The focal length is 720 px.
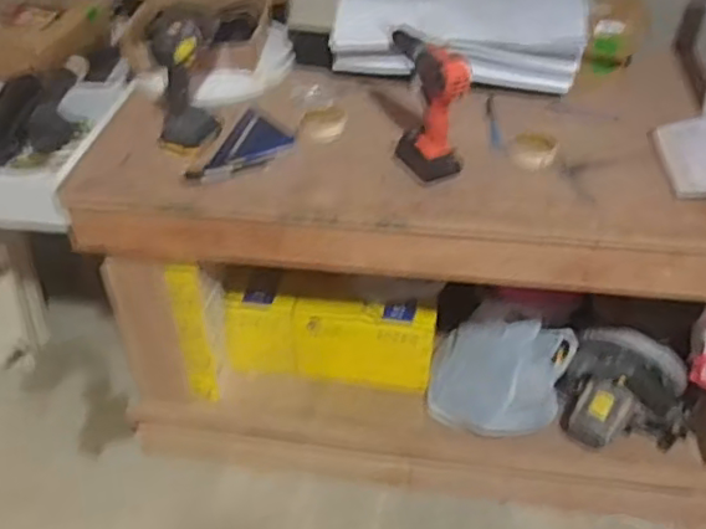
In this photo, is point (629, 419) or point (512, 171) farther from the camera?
point (629, 419)

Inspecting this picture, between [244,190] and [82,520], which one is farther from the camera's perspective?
[82,520]

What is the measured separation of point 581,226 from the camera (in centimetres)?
120.0

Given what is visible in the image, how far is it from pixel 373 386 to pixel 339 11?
0.839m

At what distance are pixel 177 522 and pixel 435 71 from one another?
3.846ft

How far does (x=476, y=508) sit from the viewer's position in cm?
173.1

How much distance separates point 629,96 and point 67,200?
1.176 metres

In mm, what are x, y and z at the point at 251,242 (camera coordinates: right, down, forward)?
(-181, -39, 1288)

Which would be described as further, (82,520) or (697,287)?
(82,520)

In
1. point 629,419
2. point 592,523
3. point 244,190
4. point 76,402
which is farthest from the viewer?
point 76,402

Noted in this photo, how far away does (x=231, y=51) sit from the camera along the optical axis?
1.509 m

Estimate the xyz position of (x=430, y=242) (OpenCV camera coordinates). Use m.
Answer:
(0.130, -0.036, 1.213)

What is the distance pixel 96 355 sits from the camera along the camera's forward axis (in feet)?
6.946

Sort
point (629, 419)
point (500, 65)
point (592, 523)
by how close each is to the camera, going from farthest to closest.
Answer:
point (592, 523), point (629, 419), point (500, 65)

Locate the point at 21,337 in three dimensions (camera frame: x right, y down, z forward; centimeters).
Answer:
(-93.6, 20.5, 202.0)

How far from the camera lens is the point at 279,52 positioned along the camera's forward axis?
160.0cm

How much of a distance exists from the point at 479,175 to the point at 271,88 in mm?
504

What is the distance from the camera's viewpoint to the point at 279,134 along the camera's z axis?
139.6cm

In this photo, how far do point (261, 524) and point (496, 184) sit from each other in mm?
966

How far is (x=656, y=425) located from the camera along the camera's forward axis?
61.89 inches

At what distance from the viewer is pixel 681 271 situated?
3.849ft

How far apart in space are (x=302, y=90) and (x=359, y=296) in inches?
18.75

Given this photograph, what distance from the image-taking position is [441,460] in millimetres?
1708
